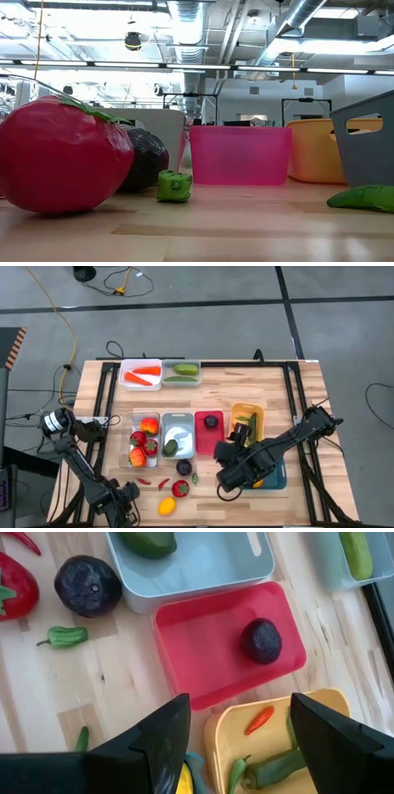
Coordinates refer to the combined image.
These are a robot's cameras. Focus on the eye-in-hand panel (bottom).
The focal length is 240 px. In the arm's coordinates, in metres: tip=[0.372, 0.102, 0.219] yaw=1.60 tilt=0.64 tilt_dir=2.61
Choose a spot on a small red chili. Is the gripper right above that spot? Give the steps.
Small red chili: pixel (260, 719)
Where the gripper would land: (166, 705)
Error right in the image ≈ 0.138 m
Error up in the image ≈ -0.020 m
Image right, in the arm's axes = (cos(yaw), sin(yaw)) = (cos(1.60), sin(1.60)) = (-0.029, 1.000)
Image up, in the arm's axes = (-sin(yaw), cos(yaw)) = (-1.000, -0.029)
Move = error right × image right + error up × image up = 0.138 × (-0.029, 1.000) + (-0.020) × (-1.000, -0.029) = (0.016, 0.139) m
New position = tip + move = (0.372, 0.102) + (0.016, 0.139) = (0.388, 0.241) m
Length of the move = √(0.016² + 0.139²) = 0.140 m
Lined up (within 0.02 m)? 0.140 ≥ 0.02, so no
